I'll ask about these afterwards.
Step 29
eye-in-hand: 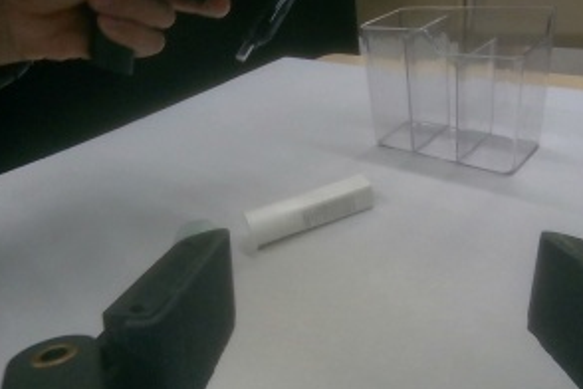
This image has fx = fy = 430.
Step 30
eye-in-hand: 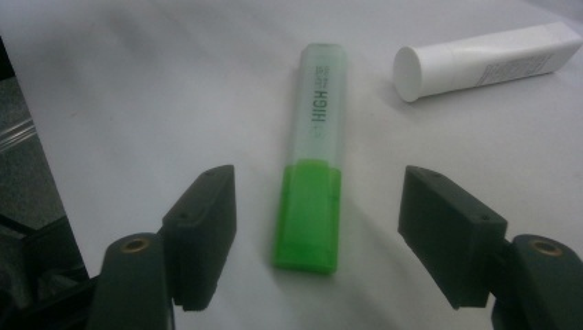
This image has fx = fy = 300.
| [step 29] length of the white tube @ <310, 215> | 8.9 cm. |
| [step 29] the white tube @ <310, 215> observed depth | 28.9 cm. |
